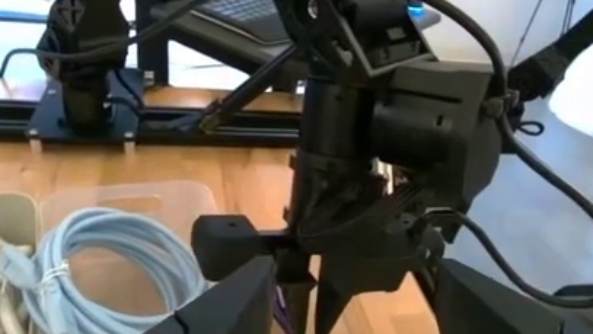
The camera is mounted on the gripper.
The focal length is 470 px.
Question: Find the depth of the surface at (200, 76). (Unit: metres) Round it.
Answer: 0.87

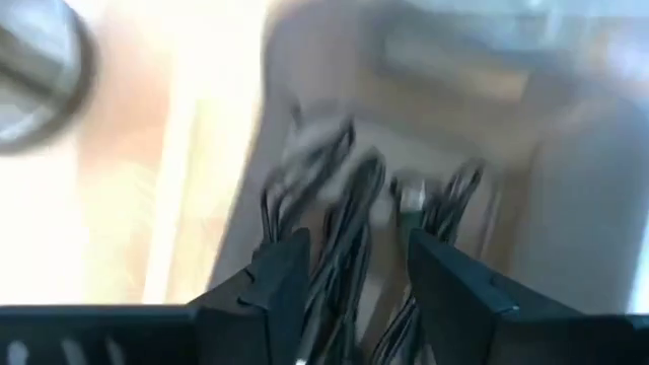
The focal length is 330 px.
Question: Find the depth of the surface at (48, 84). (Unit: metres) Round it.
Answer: 0.16

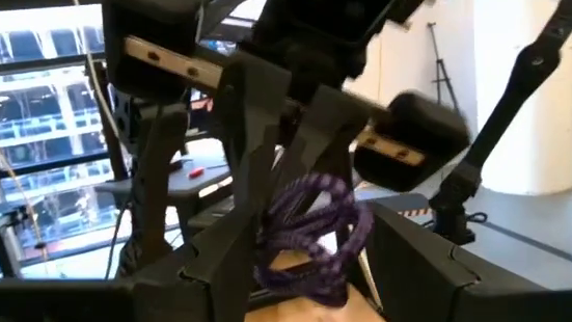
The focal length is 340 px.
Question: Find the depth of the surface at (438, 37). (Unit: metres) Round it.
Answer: 3.47

